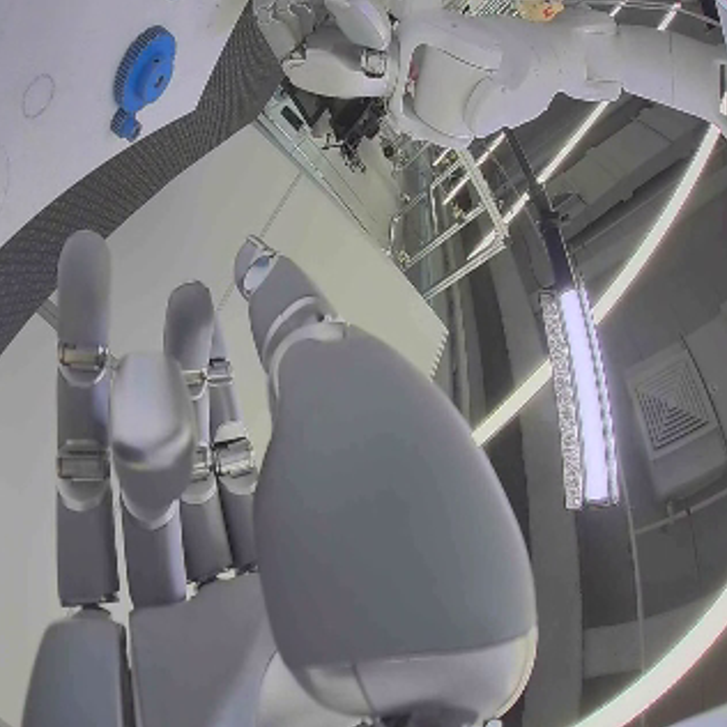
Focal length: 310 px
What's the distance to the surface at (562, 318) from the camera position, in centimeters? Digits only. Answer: 64.3
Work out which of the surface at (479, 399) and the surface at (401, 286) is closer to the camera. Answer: surface at (401, 286)
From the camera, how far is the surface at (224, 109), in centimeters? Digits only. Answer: 43.8
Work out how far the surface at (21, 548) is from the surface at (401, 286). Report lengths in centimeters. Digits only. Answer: 169.4
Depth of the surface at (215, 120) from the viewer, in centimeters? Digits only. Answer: 44.4
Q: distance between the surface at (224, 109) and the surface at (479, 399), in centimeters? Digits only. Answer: 265.5
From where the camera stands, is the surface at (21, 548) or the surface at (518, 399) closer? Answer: surface at (21, 548)
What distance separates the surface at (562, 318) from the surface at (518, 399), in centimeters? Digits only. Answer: 108.2
